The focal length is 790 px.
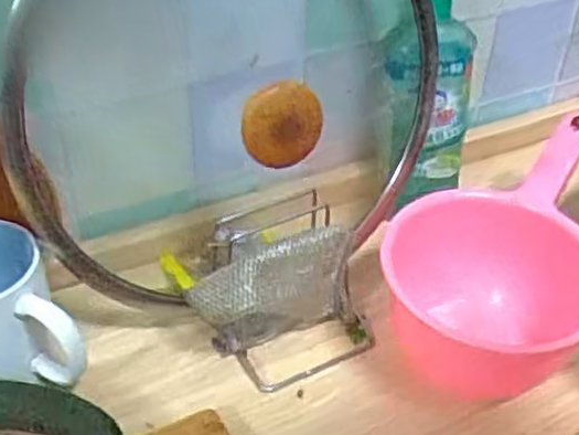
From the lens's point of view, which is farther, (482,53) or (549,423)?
(482,53)

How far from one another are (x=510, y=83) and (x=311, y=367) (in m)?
0.360

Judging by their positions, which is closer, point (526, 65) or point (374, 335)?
point (374, 335)

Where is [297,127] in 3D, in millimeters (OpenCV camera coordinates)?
(5, -58, 504)

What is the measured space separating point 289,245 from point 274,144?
0.261ft

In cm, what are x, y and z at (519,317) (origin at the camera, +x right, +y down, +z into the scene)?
(17.5, 7.6, 59.2)

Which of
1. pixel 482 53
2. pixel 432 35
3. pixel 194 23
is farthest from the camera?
pixel 482 53

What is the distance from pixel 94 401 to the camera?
53.9 cm

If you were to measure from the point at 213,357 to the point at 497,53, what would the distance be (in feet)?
1.272

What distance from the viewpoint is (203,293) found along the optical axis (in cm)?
53.6

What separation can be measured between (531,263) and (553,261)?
0.017 meters

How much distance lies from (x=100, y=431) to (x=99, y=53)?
257 millimetres

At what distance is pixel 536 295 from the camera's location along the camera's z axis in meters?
0.591

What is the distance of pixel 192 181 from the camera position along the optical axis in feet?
2.121

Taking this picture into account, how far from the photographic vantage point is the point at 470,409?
0.556m

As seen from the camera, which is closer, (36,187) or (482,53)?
(36,187)

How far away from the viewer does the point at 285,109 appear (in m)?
0.497

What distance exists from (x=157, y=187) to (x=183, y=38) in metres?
0.135

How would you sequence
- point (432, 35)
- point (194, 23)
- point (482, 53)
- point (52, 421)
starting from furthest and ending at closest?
point (482, 53) > point (432, 35) > point (194, 23) > point (52, 421)

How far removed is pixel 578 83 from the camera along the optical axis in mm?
810

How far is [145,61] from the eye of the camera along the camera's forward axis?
22.33 inches

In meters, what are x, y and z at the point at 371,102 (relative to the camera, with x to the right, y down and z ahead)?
(0.068, -0.096, 0.652)

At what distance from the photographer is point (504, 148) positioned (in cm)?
77.7
